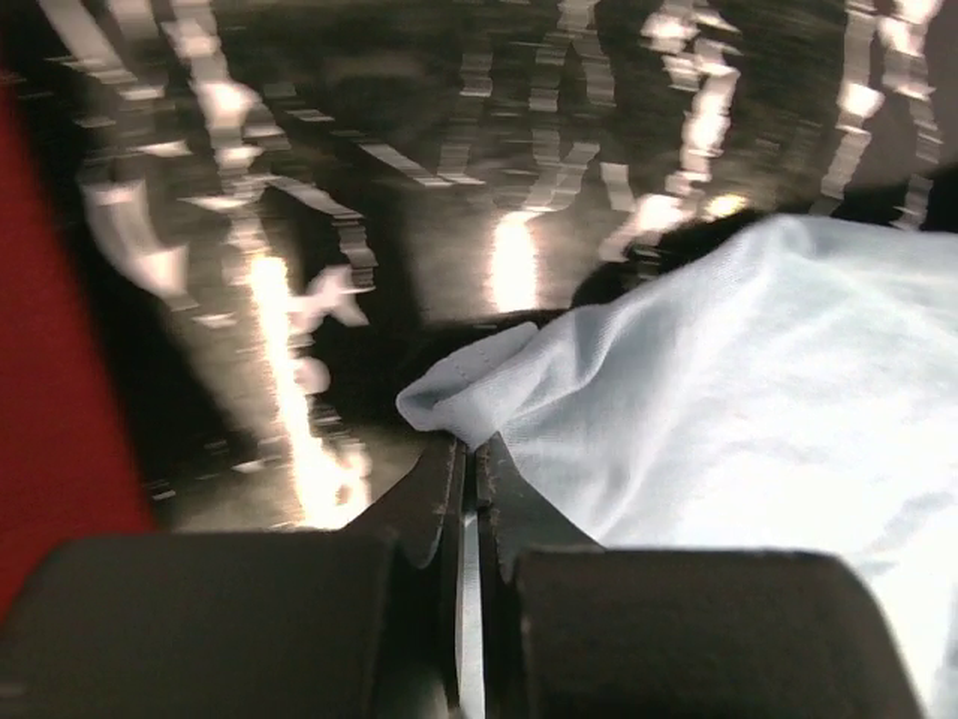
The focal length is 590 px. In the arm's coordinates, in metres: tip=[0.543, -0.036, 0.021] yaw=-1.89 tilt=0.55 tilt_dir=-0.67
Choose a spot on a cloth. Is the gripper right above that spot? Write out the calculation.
Cloth: at (759, 400)
Where the gripper would land: (473, 440)
Offset right in the image ≈ 0.082 m
Offset up in the image ≈ 0.005 m
Image right, in the arm's axes = (cos(yaw), sin(yaw)) = (cos(-1.89), sin(-1.89)) = (-0.314, -0.949)
Image up, in the arm's axes = (-sin(yaw), cos(yaw)) = (0.949, -0.314)
Move = offset right * image right + offset up * image up = 0.082 * (-0.314, -0.949) + 0.005 * (0.949, -0.314) = (-0.021, -0.079) m
New position = tip + move = (0.543, -0.036) + (-0.021, -0.079) = (0.522, -0.115) m
Length of the move = sqrt((-0.021)^2 + (-0.079)^2) = 0.082 m
Lined up (within 0.02 m)? 0.082 >= 0.02, so no
